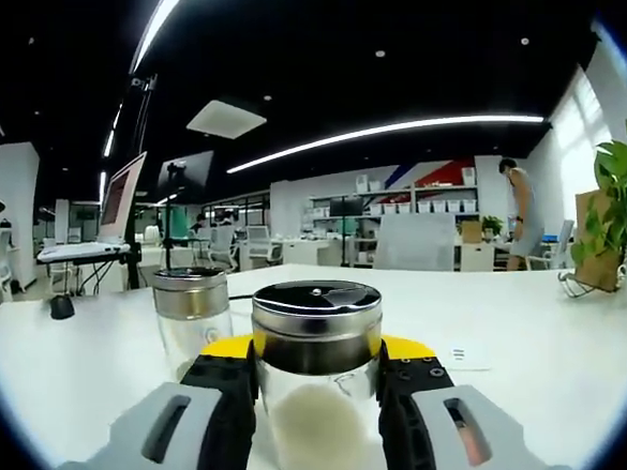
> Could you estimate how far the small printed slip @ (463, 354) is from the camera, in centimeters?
19.6 centimeters.
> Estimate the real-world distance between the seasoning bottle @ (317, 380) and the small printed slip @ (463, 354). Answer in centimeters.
23.6 centimeters.
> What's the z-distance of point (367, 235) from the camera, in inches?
206.2 inches.
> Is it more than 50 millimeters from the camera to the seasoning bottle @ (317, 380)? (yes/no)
Yes.
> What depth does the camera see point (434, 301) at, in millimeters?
409 millimeters.
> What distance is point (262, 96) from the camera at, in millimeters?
2538 millimeters.
